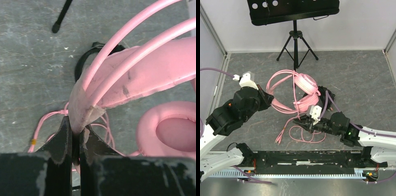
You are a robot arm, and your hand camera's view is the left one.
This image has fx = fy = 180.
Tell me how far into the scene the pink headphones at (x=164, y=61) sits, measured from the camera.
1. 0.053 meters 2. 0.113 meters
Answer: 2
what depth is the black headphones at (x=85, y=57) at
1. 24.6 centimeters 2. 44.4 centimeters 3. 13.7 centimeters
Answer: 2
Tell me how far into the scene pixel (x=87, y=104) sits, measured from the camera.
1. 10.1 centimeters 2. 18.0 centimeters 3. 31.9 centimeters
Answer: 1
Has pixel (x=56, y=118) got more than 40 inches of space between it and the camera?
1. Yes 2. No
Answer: 2
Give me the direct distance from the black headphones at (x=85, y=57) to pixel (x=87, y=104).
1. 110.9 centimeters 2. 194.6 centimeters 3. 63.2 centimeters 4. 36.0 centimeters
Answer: 4
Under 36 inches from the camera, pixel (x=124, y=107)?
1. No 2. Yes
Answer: 2
